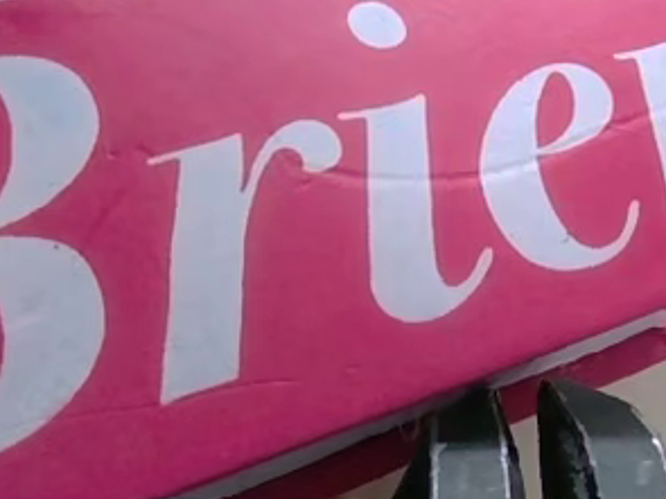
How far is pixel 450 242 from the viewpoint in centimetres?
9.7

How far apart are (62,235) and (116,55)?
23 mm

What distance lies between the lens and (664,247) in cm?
10.2

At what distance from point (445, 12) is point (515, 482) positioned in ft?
0.21

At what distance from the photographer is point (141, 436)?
8.3 centimetres

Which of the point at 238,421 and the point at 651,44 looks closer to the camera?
the point at 238,421

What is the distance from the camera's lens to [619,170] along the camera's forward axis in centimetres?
10.6

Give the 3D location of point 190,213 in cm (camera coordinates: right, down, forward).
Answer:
(-1.5, -0.4, 9.6)

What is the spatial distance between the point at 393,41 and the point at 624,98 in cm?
3.0

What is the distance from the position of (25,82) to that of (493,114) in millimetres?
53

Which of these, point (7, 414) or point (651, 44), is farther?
point (651, 44)

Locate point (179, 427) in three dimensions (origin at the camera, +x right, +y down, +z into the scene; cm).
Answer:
(-1.4, 1.7, 8.4)

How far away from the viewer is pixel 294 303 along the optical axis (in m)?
0.09

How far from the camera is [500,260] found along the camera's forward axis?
0.10 metres

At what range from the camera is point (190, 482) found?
83 mm

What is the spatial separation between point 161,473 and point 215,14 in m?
0.06

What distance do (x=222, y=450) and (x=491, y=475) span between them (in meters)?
0.03

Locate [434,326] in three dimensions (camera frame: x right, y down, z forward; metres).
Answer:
(0.011, 0.008, 0.091)

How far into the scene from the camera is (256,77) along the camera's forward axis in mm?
105

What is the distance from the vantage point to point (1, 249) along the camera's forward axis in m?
0.09
